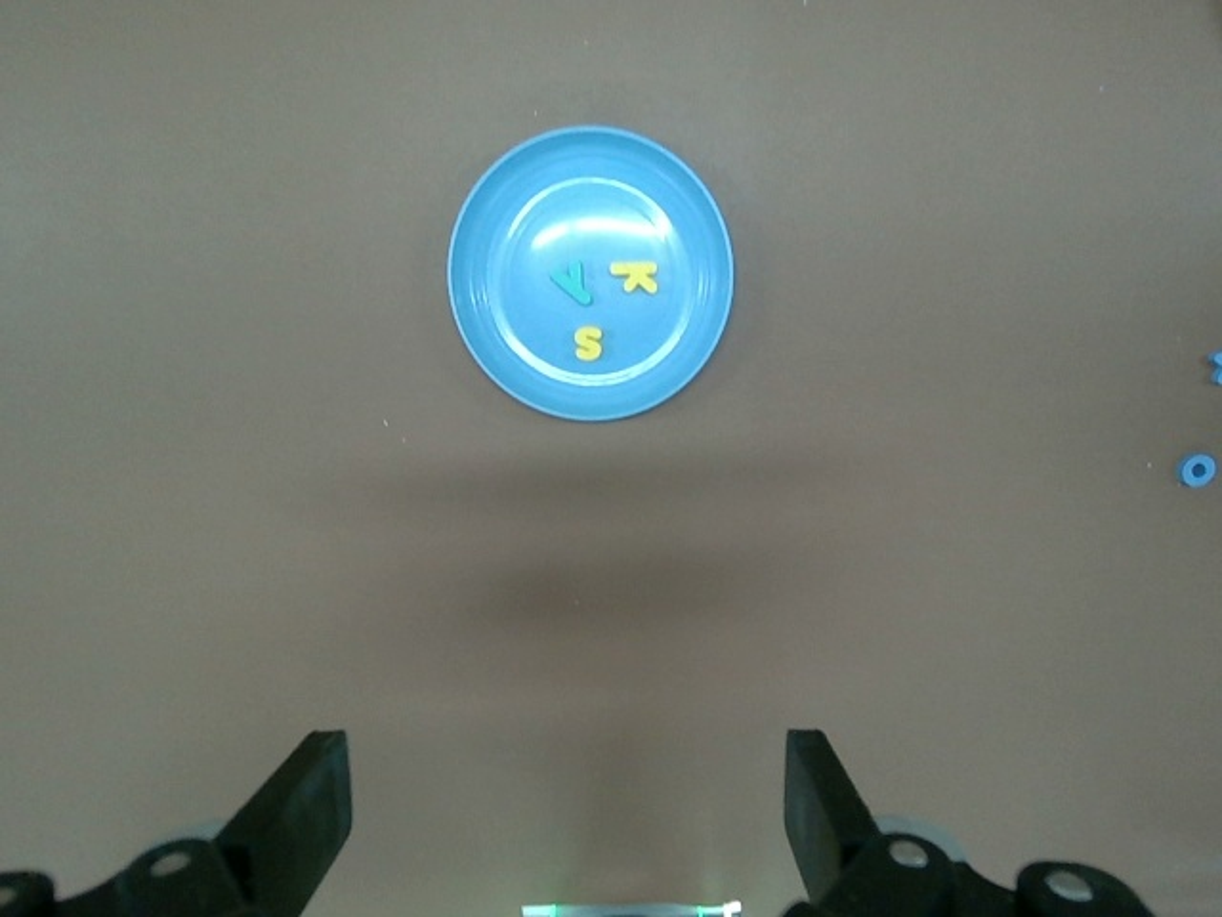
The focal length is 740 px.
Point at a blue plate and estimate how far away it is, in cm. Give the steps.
Location: (592, 258)
Opposite edges: (590, 127), (590, 419)
Span in the image = 419 - 127 = 292 px
Real span: about 19.8 cm
Distance from the camera = focal length * real span / span in the image = 740 * 19.8 / 292 = 50.2 cm
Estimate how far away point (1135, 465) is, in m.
0.57
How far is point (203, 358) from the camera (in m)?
0.55
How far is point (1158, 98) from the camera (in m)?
0.51
